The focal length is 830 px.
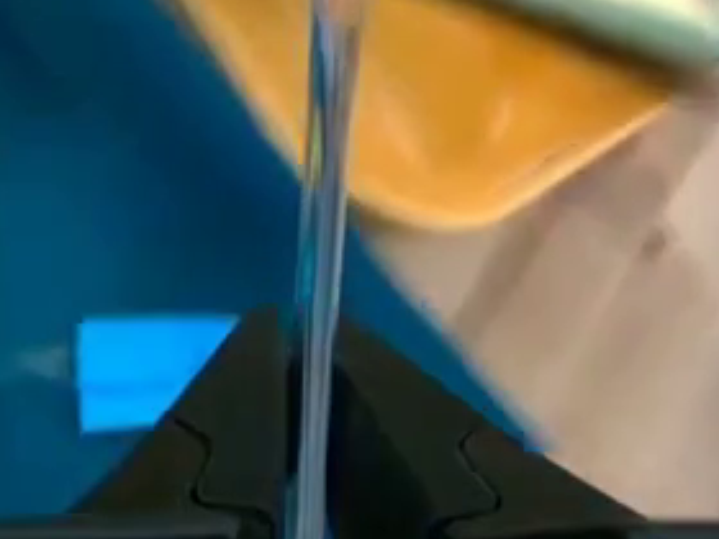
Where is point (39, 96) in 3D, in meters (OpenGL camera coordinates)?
(-0.102, 0.055, -0.251)

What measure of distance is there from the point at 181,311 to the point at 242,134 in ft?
0.224

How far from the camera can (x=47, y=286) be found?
0.795 feet

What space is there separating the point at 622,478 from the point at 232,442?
0.284 meters

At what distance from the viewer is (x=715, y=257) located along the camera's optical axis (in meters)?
0.376

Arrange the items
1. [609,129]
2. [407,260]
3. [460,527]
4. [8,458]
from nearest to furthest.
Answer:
[460,527] → [8,458] → [609,129] → [407,260]

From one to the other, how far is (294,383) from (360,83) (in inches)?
9.38

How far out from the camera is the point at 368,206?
0.704 feet

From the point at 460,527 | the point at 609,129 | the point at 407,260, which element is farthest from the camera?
the point at 407,260

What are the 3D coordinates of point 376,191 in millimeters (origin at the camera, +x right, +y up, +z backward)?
(3, 20, -215)

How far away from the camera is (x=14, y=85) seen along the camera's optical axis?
9.79 inches

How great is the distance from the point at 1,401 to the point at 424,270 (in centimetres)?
15.3

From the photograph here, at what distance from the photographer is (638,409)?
33.8 centimetres

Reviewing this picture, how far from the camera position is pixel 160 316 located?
0.839ft

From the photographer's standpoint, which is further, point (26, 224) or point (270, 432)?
point (26, 224)

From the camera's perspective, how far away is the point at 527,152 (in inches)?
11.03

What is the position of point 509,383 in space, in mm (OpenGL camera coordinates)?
(52, -40, -315)

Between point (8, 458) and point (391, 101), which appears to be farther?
point (391, 101)

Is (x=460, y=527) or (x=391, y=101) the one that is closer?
(x=460, y=527)

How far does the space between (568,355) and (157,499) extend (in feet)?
0.933

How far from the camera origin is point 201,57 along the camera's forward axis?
0.210 m

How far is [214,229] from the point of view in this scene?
0.856 ft

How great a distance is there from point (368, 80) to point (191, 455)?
10.26 inches
